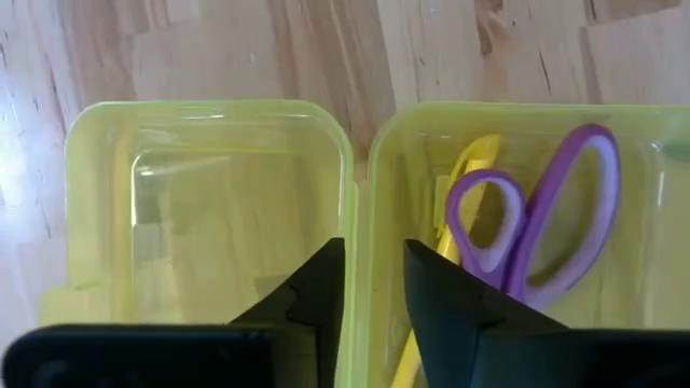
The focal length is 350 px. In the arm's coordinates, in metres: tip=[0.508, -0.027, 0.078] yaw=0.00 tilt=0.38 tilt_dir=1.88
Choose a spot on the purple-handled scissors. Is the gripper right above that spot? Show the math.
Purple-handled scissors: at (497, 263)
Going straight down, the gripper lands at: (384, 237)
Gap right in the image ≈ 0.051 m
Gap up in the image ≈ -0.011 m
Image right, in the arm's axes = (cos(yaw), sin(yaw)) = (cos(0.00), sin(0.00)) = (1.000, 0.000)
Image up, in the arm's axes = (-sin(yaw), cos(yaw)) = (0.000, 1.000)
Move = gap right × image right + gap up × image up = 0.051 × (1.000, 0.000) + (-0.011) × (0.000, 1.000) = (0.051, -0.011) m
New position = tip + move = (0.508, -0.027) + (0.051, -0.011) = (0.559, -0.038) m
Distance to move = √(0.051² + (-0.011)²) = 0.052 m
Lined up (within 0.02 m)? 0.052 ≥ 0.02, so no
